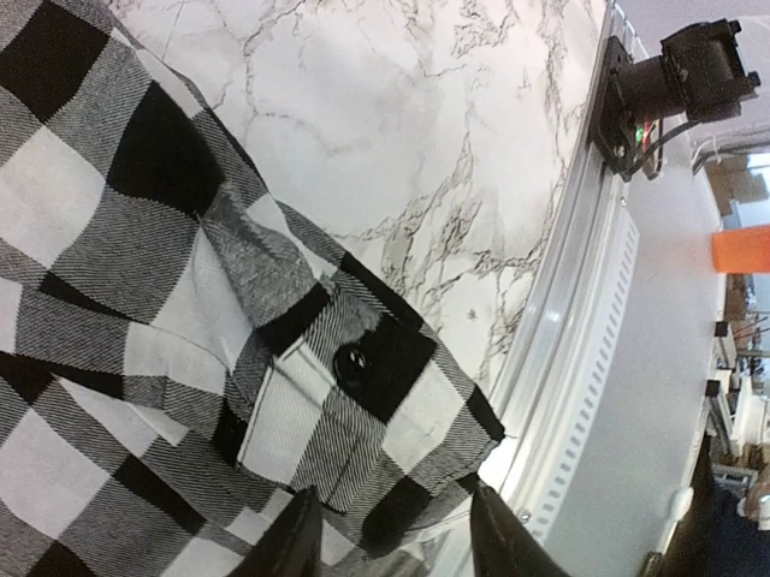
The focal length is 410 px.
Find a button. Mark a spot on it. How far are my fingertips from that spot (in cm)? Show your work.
Where the fingertips would meet: pixel (396, 507), depth ≈ 9.3 cm
Button: pixel (351, 366), depth ≈ 14.0 cm
Forward = object depth − fingertip depth = 14.0 − 9.3 = 4.7 cm
Right of the fingertips ≈ -1.5 cm
Down from the fingertips ≈ -2.9 cm
Straight-line distance = √(forward² + right² + down²) = √(4.7² + (-1.5)² + (-2.9)²) = 5.7 cm
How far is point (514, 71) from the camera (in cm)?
24.2
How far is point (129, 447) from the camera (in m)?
0.115
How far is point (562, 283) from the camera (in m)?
0.260
